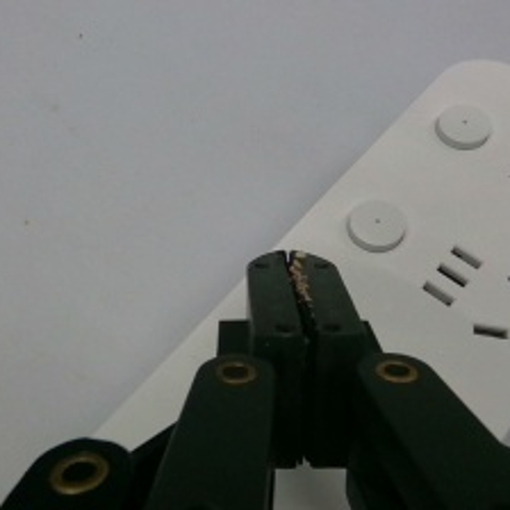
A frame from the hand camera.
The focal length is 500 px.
Depth to the round button @ 463,121, please. In meters, please. Answer in JSON.
=> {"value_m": 0.14}
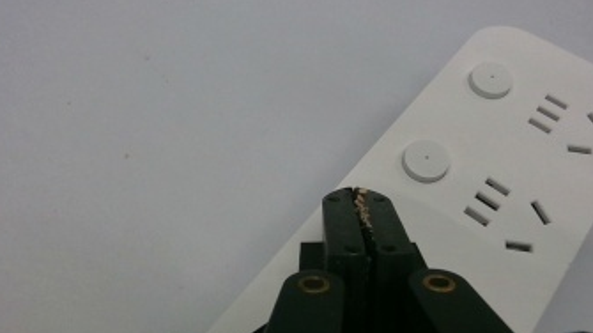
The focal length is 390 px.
Depth to the round button @ 489,78, please. In meters, please. Answer in JSON.
=> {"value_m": 0.14}
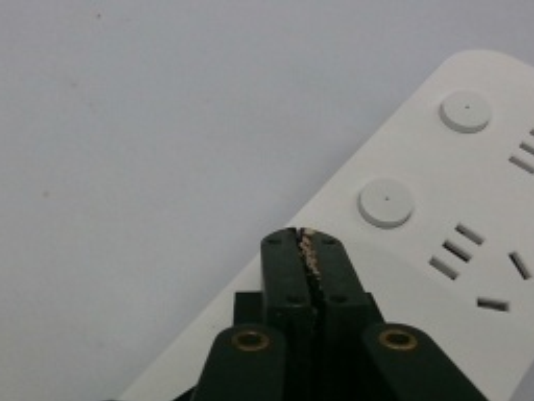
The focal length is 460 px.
Depth to the round button @ 466,111, please. In meters, please. Answer in JSON.
=> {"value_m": 0.14}
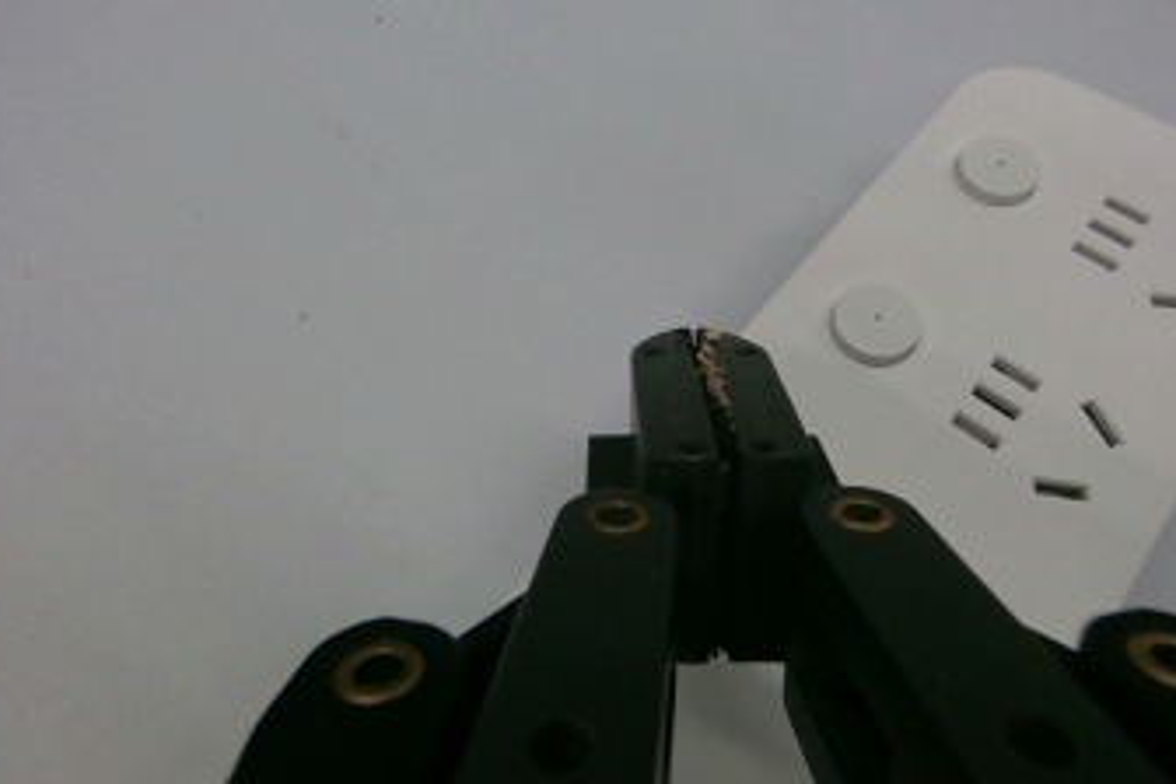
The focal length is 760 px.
Depth to the white power strip, please. In meters, please. Answer in JSON.
=> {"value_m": 0.13}
